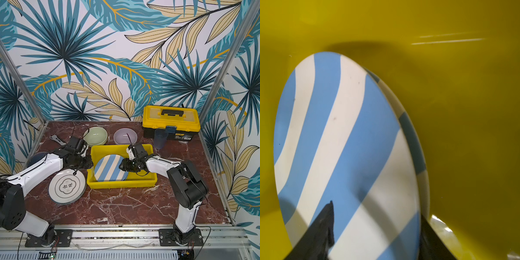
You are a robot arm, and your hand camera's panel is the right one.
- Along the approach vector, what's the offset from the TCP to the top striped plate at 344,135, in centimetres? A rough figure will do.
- The top striped plate at 344,135: 3 centimetres.
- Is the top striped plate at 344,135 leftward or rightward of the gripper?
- left
